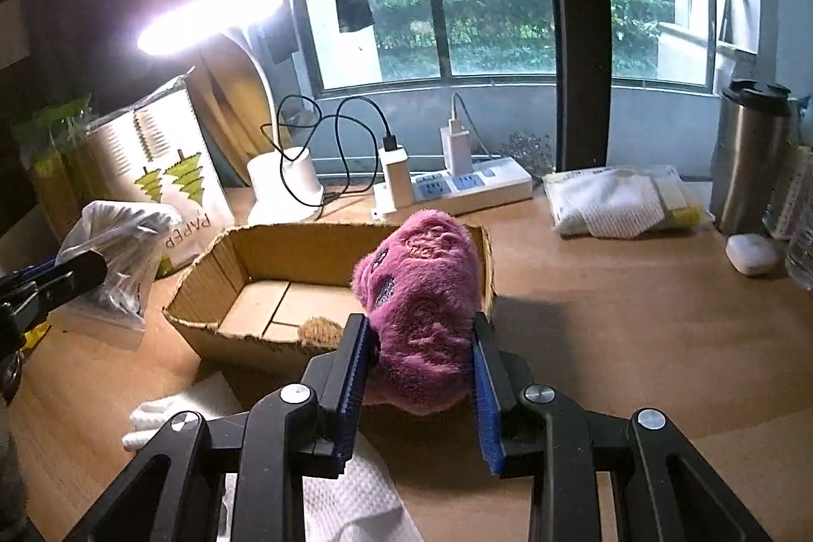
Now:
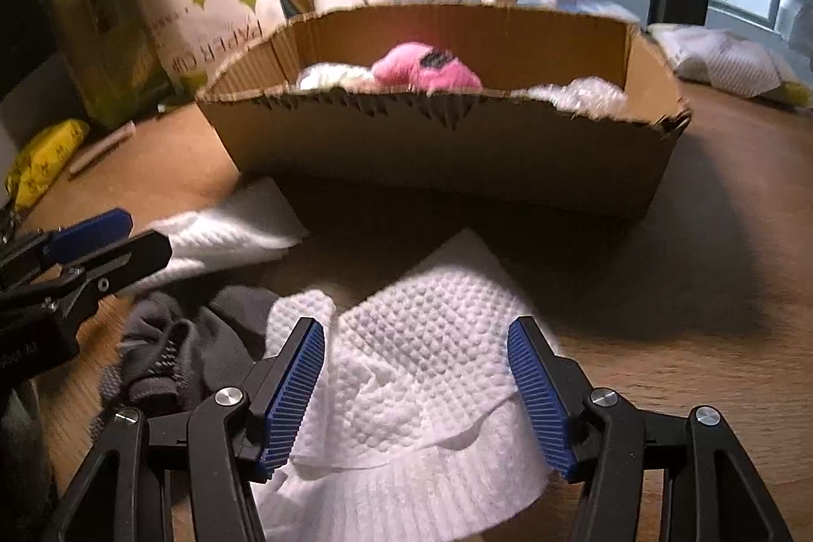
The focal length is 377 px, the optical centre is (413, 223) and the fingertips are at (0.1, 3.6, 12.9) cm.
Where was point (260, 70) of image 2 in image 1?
[208, 279]
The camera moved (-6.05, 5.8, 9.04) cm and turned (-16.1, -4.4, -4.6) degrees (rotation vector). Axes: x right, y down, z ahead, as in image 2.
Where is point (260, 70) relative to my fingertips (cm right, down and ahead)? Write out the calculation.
Same point in image 1: (208, 279)
Lens distortion: too large to triangulate
Estimated depth ≈ 24.5 cm
Right of the camera ≈ -11.3 cm
Down from the camera ≈ -11.3 cm
Offset = (right, down, depth) - fingertips = (-11.3, -11.3, 24.5) - (0.1, 3.6, 12.9) = (-11.4, -14.9, 11.6) cm
Between the fingers? no
